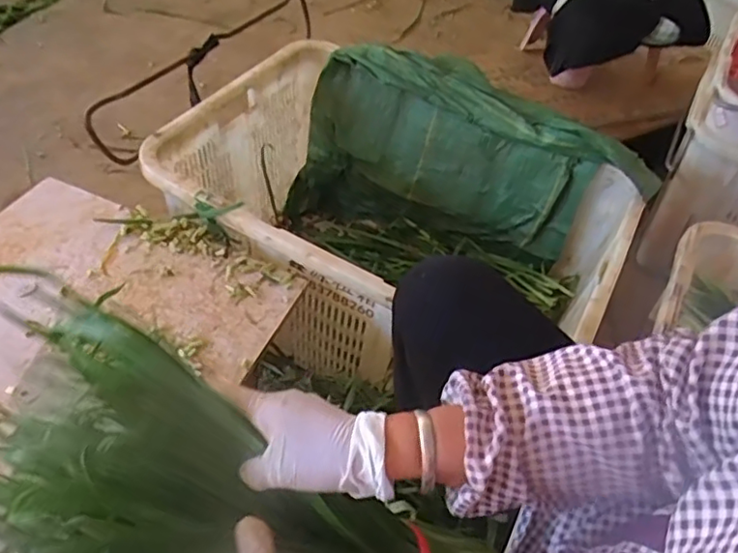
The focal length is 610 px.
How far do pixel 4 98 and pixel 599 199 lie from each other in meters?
1.333

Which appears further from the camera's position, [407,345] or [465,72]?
[465,72]

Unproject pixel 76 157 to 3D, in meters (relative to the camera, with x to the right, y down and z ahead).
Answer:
(-0.638, -0.261, 1.360)

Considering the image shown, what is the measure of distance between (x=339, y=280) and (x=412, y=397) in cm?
20.0

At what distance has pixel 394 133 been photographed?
1092 millimetres

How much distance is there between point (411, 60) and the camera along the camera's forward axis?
3.312 feet

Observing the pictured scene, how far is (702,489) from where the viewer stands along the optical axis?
317 millimetres

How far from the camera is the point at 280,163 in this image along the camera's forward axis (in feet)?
3.898

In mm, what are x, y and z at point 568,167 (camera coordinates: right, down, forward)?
(329, -180, 1003)

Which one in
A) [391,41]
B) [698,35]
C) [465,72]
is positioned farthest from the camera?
[391,41]

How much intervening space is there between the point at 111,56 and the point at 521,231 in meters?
1.149

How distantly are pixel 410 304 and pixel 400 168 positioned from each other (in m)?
0.561

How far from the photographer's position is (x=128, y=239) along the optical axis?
2.652ft

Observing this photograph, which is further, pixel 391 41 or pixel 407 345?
pixel 391 41

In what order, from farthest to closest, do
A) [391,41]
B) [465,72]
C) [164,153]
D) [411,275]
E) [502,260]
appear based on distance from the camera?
[391,41]
[502,260]
[465,72]
[164,153]
[411,275]

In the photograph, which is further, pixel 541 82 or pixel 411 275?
pixel 541 82

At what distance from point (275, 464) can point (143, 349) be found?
0.120m

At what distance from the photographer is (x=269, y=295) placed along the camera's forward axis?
783mm

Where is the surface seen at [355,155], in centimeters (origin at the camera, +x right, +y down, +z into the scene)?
(-2.5, -22.5, 113.6)

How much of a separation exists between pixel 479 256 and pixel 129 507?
2.742 ft

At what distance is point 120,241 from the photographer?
2.638ft

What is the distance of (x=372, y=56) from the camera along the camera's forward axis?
1014 millimetres

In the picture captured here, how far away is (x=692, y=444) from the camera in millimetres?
377
